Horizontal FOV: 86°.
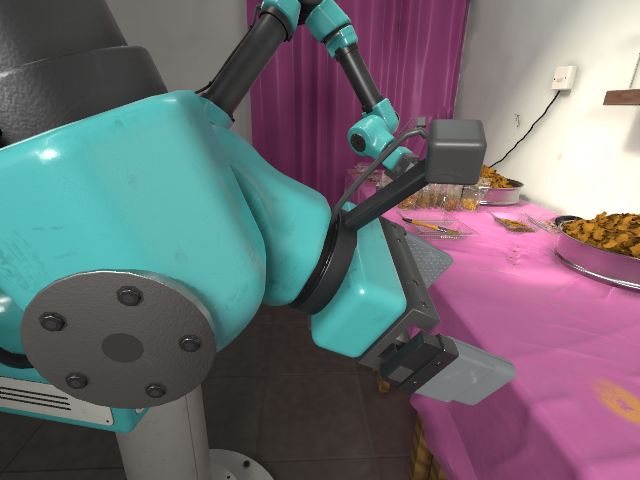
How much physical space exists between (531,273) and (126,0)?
2.437 meters

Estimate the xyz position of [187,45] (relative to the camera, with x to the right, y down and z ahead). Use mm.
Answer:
(-790, -1160, 2050)

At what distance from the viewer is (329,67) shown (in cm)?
207.3

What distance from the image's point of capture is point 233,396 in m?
1.408

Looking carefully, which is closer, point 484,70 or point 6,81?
point 6,81

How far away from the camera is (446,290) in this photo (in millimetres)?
739

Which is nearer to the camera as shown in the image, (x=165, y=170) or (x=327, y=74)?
(x=165, y=170)

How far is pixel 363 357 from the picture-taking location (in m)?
0.202

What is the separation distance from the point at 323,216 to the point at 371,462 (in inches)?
49.13

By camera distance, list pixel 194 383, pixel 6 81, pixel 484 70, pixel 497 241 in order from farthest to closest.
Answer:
pixel 484 70 → pixel 497 241 → pixel 194 383 → pixel 6 81

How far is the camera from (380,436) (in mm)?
1251

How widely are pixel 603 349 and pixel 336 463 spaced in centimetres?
91.6

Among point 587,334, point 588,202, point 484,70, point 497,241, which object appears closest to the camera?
point 587,334

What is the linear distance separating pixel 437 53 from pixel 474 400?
2.300 meters

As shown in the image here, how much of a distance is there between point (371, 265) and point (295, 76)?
84.71 inches

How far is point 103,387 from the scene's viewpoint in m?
0.101

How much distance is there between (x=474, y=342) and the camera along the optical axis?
1.973 feet

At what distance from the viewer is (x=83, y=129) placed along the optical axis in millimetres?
76

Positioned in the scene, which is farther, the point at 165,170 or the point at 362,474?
the point at 362,474

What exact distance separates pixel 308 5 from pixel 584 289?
886 mm

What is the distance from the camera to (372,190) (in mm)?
1650

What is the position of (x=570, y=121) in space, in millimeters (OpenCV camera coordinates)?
(951, -450, 1304)

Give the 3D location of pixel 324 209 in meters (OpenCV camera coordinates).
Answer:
(0.002, -0.017, 0.187)
